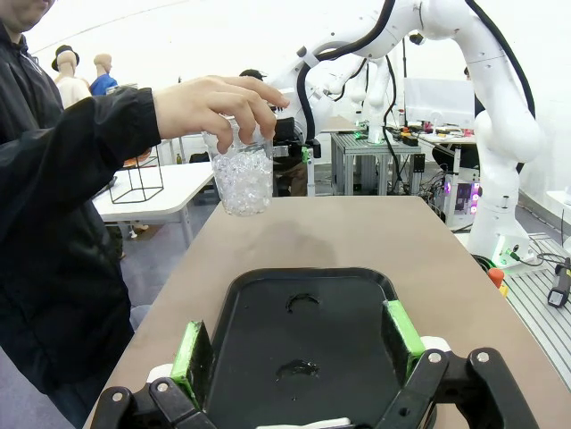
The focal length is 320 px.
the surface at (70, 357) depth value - 41.5 cm
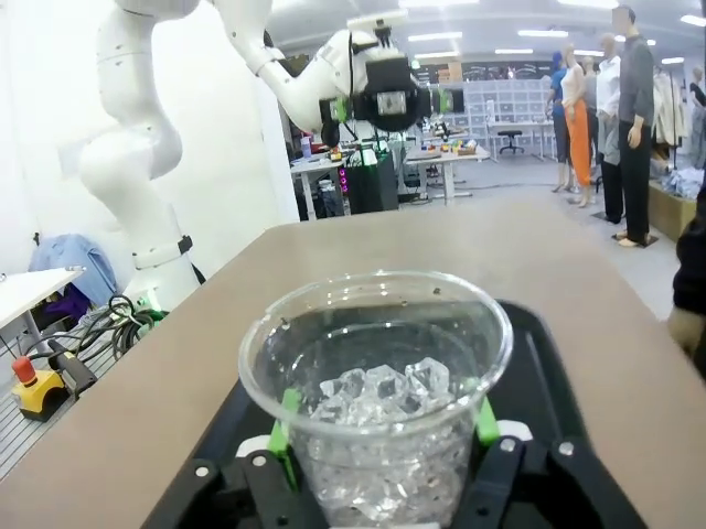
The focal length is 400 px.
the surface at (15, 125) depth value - 184.7 cm
